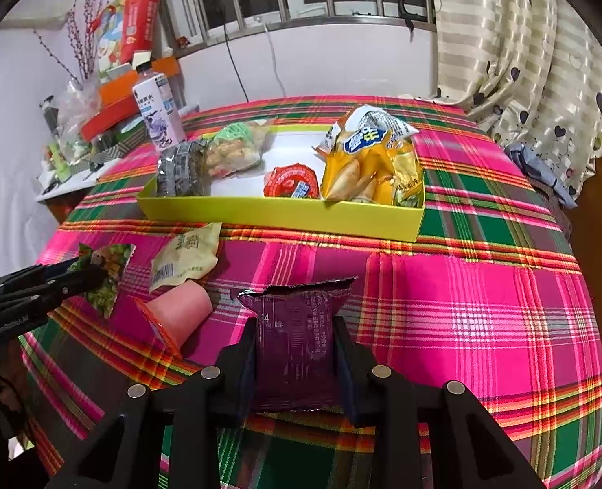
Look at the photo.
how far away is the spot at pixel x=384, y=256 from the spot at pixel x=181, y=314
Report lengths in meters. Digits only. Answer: 0.143
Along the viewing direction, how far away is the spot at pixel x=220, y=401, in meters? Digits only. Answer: 0.063
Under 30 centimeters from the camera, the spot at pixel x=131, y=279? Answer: Yes.
